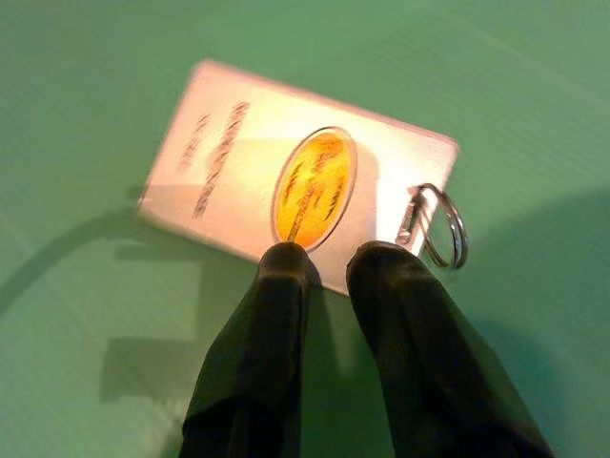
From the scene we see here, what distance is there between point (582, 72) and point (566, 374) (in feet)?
0.299

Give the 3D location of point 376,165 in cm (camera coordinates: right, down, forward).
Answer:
(1.9, -1.8, 10.8)

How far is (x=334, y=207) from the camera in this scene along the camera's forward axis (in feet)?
0.353

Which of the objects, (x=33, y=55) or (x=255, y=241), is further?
(x=33, y=55)

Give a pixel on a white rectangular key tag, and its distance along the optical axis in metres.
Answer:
[294, 176], 0.111 metres

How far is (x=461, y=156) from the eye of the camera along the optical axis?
0.114 meters

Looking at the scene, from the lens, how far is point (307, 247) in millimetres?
107

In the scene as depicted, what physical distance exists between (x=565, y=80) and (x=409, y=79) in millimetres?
48

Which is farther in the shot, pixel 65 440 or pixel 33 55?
pixel 33 55

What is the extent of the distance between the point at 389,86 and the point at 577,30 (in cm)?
6.4

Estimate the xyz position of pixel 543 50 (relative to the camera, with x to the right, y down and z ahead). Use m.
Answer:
(0.075, -0.057, 0.123)

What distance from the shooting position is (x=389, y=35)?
0.130 metres

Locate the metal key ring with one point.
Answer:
(441, 226)

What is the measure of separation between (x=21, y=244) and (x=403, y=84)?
13.0 centimetres

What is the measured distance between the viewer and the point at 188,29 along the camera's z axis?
0.134 m

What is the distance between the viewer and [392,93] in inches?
4.81

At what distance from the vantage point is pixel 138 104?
0.127 m

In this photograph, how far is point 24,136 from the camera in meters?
0.129
